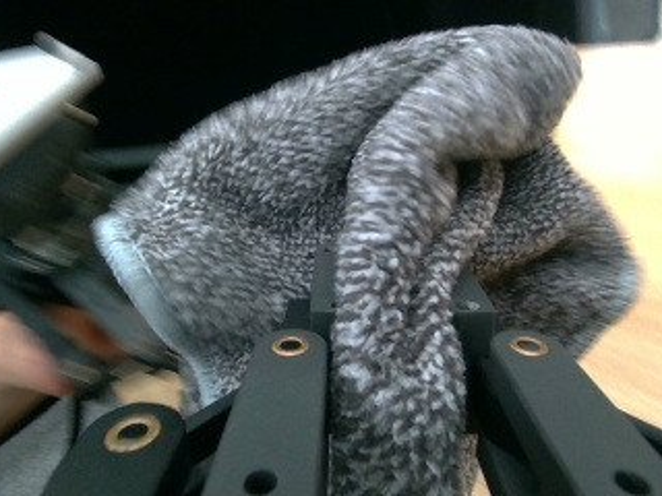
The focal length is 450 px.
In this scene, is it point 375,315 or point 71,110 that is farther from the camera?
point 71,110

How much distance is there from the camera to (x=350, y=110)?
0.316ft

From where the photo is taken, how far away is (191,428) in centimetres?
6.7

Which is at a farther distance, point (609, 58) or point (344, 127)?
point (609, 58)

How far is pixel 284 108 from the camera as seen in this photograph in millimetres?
104

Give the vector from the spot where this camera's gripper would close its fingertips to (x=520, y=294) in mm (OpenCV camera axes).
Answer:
(35, 5, 0)

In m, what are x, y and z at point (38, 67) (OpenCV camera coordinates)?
(-0.098, -0.061, 0.153)

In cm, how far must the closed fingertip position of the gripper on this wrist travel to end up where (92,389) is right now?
10.3

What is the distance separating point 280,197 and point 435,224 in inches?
1.45

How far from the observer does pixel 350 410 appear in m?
0.068

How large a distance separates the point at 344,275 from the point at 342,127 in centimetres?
3.6

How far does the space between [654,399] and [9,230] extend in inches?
10.91

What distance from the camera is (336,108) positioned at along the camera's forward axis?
0.097m

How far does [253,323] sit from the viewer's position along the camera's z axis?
0.098 meters

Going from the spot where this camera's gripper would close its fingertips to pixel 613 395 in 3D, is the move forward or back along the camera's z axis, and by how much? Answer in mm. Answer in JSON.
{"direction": "forward", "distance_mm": 100}

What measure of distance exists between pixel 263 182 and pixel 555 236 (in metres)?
0.069

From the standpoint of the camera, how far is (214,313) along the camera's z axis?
9.6cm

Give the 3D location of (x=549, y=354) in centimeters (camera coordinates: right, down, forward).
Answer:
(3.4, 1.7, 7.0)

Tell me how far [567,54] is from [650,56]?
473mm

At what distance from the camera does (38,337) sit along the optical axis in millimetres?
153

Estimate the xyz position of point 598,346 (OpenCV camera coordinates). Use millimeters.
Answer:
(143, 52, 233)

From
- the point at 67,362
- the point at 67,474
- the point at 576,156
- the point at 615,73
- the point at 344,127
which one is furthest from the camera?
the point at 615,73

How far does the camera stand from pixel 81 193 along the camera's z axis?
17.9cm

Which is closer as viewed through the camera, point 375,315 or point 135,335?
point 375,315

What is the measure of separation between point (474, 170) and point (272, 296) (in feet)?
0.168

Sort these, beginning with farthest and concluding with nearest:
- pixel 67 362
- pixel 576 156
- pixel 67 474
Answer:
pixel 576 156, pixel 67 362, pixel 67 474

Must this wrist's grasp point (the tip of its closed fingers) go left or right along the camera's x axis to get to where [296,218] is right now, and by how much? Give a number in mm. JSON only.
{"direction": "left", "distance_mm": 21}
